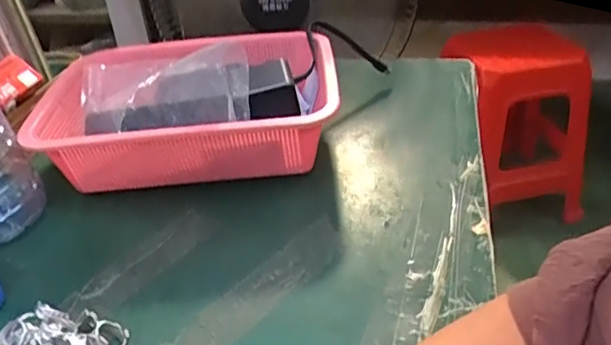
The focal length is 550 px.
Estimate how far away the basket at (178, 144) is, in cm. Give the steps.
Edges: (18, 130), (341, 99)
Physical size ≈ 35.0 cm
Size in pixels = √((341 - 18)² + (130 - 99)²) = 324 px
Depth = focal length · physical size / size in pixels = 550 · 35.0 / 324 = 59.4 cm
